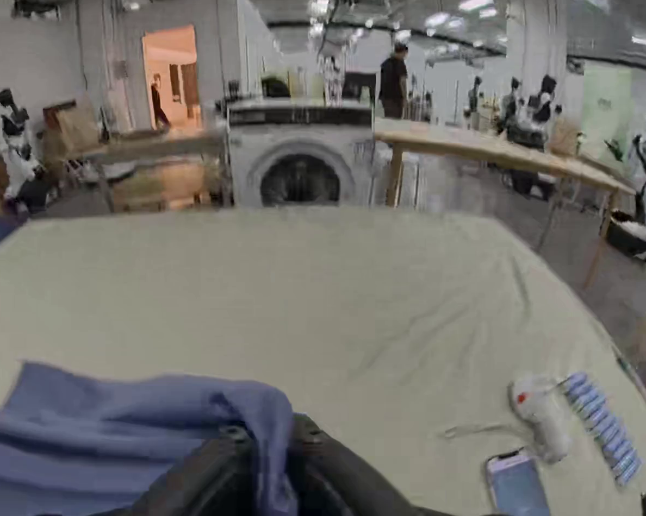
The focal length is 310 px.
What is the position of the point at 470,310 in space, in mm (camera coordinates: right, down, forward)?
(267, 88, 516)

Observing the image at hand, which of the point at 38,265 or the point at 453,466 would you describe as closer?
the point at 453,466

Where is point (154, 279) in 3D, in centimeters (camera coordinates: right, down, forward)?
(-32.8, 3.9, 54.4)

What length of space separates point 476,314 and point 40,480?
64.4cm

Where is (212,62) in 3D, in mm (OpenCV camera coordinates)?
(-1910, -3761, 4880)

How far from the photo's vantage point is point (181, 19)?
434.5 centimetres

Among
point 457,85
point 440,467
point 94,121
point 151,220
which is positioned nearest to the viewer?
point 440,467

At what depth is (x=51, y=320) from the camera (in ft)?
1.340

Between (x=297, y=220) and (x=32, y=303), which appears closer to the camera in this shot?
(x=32, y=303)

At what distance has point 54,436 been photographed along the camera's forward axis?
216mm

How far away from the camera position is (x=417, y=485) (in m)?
0.260

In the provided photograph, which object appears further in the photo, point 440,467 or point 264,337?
point 264,337

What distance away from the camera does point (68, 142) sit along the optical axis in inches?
43.38

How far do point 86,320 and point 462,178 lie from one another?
4191mm

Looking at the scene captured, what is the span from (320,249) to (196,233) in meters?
0.318

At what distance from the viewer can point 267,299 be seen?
513 mm

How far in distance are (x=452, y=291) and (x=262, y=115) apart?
0.961m

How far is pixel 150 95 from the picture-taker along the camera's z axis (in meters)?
5.060

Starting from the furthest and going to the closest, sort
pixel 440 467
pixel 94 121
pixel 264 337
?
pixel 94 121, pixel 264 337, pixel 440 467

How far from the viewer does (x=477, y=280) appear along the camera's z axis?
0.602 metres

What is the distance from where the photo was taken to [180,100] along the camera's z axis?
227.73 inches

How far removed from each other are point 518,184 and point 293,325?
3.971m

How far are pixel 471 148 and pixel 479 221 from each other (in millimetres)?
481
